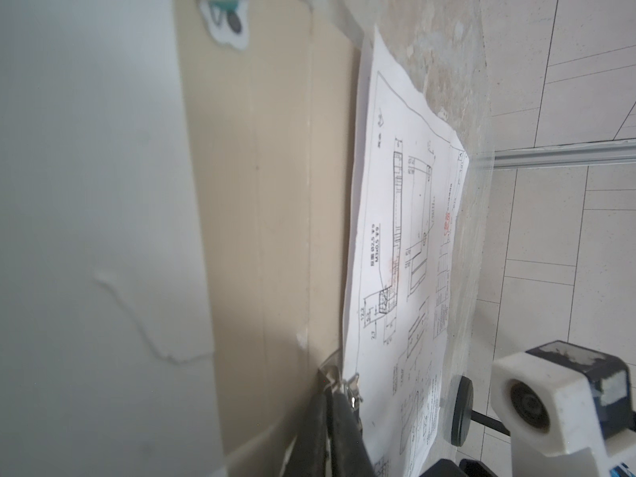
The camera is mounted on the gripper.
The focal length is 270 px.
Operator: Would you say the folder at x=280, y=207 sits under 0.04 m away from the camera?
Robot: Nope.
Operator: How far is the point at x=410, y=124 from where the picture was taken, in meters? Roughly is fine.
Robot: Depth: 0.14 m.
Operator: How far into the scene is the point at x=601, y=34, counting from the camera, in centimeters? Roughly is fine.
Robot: 33 cm from the camera.
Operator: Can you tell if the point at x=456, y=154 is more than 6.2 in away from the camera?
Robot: Yep.
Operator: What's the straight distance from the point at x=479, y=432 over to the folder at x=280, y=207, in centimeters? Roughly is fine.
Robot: Straight line: 77 cm.
